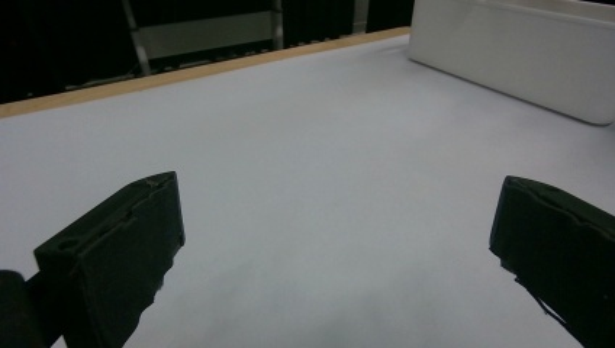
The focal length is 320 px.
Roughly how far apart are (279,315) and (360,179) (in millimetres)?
127

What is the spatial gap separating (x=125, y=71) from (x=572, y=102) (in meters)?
2.208

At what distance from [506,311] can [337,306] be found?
0.092 metres

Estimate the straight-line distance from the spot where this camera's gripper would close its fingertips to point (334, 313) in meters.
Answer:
0.084

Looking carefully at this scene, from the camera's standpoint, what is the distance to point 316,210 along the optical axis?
0.225 metres

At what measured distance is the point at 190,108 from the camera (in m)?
0.344

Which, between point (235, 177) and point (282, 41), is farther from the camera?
point (282, 41)

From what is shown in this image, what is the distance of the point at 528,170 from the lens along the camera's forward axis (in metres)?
0.266

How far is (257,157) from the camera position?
10.78 inches

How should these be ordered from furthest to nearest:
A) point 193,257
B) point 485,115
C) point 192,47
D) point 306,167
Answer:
point 192,47
point 485,115
point 306,167
point 193,257

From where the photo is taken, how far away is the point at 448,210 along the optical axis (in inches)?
8.96

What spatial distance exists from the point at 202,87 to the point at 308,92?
131 mm

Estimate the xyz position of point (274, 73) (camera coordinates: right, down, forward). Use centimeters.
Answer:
(-4.5, -13.8, 42.9)

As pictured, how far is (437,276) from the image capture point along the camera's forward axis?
0.606 ft

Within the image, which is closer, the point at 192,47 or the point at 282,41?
the point at 192,47

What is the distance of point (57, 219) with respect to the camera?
0.693ft

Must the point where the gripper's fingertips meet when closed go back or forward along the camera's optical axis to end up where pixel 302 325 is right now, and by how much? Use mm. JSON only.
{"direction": "forward", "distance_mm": 47}

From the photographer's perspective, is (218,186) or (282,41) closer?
(218,186)

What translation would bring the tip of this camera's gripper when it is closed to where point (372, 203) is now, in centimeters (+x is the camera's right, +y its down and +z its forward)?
(3.8, 1.4, 11.8)

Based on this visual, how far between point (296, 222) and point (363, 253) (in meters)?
0.049

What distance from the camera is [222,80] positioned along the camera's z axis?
0.406m

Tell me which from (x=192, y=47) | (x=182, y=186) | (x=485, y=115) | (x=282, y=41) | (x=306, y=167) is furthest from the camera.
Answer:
(x=282, y=41)

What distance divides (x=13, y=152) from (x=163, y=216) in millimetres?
290

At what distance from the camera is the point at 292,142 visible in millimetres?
293

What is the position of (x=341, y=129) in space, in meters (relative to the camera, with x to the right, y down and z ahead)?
(0.034, -0.045, 0.313)

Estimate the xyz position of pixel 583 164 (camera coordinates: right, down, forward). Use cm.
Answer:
(24.3, -0.9, 27.5)

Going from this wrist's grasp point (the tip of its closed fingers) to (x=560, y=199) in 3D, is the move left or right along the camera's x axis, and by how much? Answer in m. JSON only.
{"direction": "right", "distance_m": 0.048}
